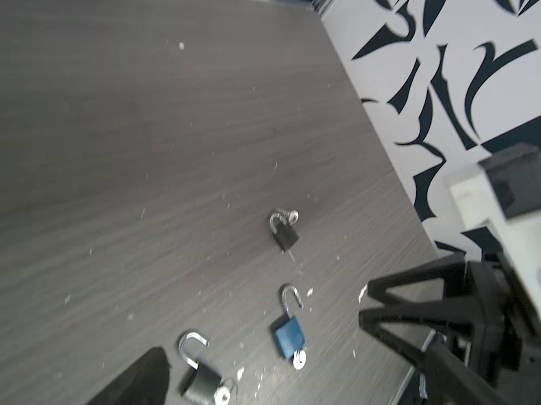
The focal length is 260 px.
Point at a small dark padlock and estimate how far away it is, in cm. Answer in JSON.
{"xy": [282, 219], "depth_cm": 39.9}
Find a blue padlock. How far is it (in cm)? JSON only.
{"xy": [290, 339], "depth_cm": 33.7}
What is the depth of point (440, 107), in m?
0.588
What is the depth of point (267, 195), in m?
0.399
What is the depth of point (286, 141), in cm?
45.6
